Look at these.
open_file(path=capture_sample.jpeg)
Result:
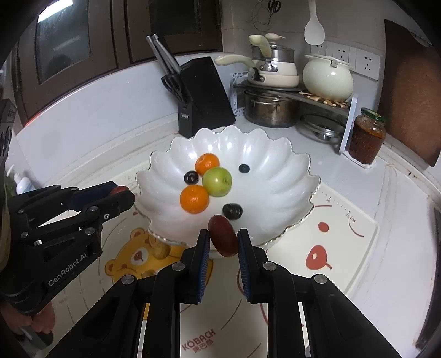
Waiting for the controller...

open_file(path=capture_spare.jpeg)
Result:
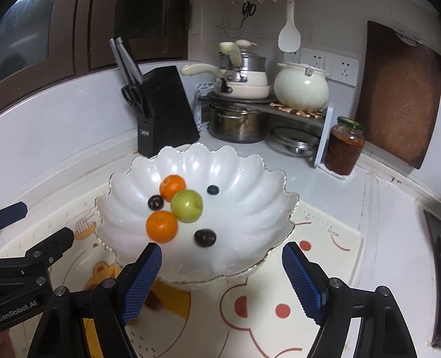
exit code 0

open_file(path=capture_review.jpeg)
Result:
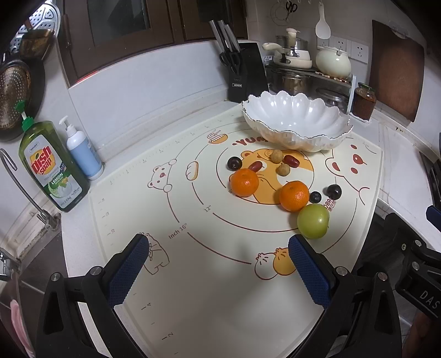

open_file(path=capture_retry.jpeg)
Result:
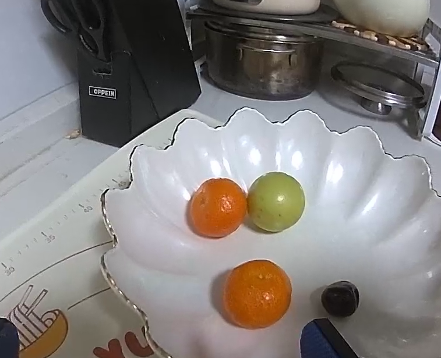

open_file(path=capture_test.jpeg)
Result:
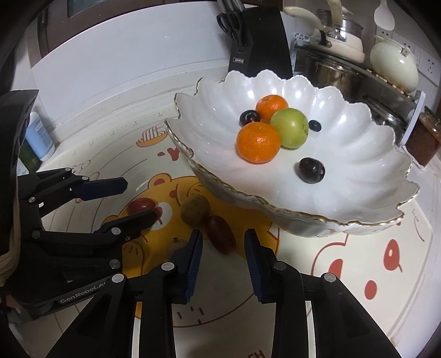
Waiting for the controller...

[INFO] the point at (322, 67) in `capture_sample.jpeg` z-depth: 30.6 cm.
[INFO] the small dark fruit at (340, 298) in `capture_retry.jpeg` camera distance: 22.8 cm.
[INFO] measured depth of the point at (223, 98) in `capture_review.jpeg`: 60.4 cm.
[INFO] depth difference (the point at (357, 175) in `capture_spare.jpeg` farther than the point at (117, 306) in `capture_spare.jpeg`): 39.2 cm.
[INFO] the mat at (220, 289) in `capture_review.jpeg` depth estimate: 18.2 cm.
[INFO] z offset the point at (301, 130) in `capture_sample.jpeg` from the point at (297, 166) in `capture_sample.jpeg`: 22.7 cm.
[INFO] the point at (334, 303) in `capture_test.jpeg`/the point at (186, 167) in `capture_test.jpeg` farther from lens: The point at (186, 167) in `capture_test.jpeg`.
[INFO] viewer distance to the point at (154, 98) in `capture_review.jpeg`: 44.2 cm.
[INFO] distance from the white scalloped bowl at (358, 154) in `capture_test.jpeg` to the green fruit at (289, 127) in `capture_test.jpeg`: 12.1 cm.
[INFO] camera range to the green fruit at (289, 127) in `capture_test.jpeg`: 16.6 cm.
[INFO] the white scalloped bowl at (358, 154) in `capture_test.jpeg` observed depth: 18.0 cm.
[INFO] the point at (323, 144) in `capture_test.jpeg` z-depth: 20.3 cm.
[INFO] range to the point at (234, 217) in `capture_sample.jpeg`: 24.3 cm.
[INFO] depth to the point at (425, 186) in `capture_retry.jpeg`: 28.8 cm.
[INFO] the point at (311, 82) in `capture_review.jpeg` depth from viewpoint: 55.5 cm.
